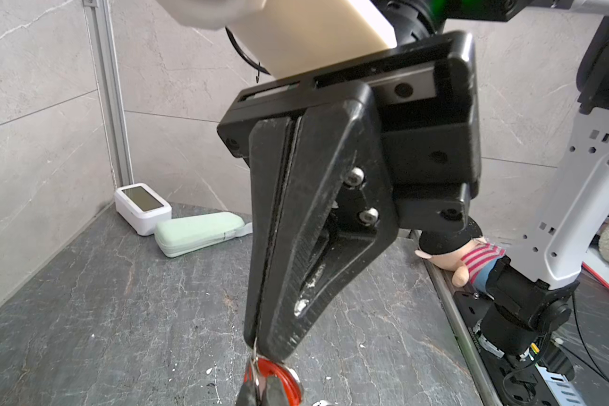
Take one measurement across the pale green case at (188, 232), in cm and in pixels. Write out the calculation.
Physical size ~ 17.3 cm
Endpoints: (156, 242), (241, 218)
Size in the image = sqrt((241 - 156)**2 + (242 - 218)**2) = 88 px
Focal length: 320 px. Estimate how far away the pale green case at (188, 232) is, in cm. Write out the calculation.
Distance = focal length * physical size / size in the image = 320 * 17.3 / 88 = 62.9 cm
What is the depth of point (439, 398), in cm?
41.9
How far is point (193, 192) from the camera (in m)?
0.812
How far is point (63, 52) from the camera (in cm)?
57.4
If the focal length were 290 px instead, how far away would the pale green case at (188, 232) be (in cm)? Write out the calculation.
Distance = focal length * physical size / size in the image = 290 * 17.3 / 88 = 57.0 cm
